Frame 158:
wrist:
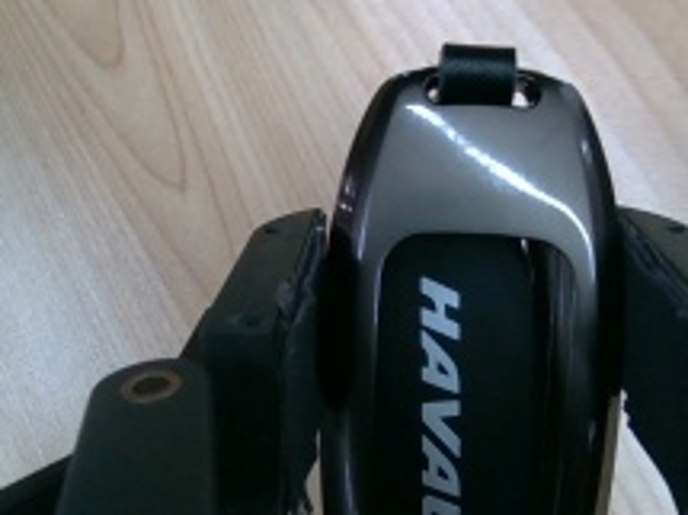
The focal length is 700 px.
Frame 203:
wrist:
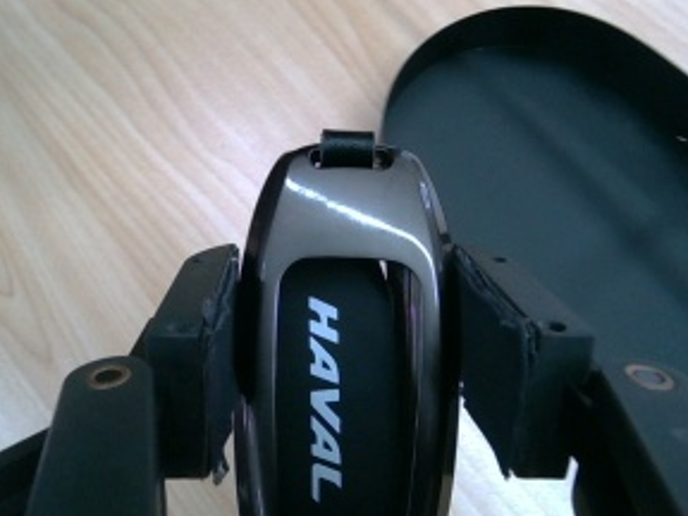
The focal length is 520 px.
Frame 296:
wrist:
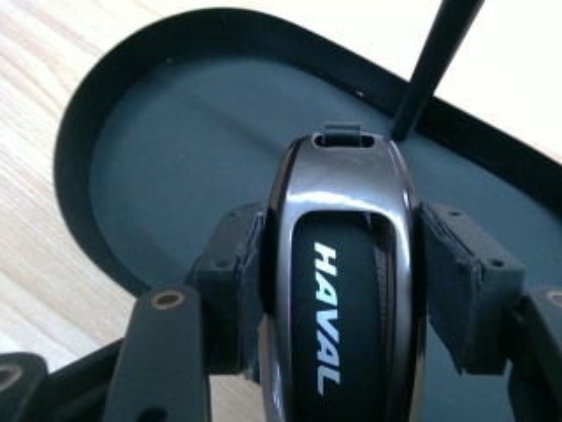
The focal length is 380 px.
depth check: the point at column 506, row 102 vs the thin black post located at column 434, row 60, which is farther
point at column 506, row 102
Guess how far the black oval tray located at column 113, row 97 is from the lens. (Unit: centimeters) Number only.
22
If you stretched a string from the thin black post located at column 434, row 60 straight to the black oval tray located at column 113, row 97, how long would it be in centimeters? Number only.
17
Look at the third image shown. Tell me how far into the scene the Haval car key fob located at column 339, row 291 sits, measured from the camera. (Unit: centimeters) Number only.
9
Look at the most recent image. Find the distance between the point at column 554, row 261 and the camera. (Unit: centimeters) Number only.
18
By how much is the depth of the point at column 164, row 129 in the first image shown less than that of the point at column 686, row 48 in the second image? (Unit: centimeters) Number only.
12
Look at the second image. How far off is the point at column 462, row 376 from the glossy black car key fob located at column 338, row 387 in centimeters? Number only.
2
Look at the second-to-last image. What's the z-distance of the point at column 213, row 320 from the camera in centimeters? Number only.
8
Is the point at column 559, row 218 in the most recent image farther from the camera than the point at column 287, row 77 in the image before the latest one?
no
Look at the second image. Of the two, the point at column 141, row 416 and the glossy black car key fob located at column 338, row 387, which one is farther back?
glossy black car key fob located at column 338, row 387
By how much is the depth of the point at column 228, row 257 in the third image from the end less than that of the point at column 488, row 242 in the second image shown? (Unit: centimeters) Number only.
8
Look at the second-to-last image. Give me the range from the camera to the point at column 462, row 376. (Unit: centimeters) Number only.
9
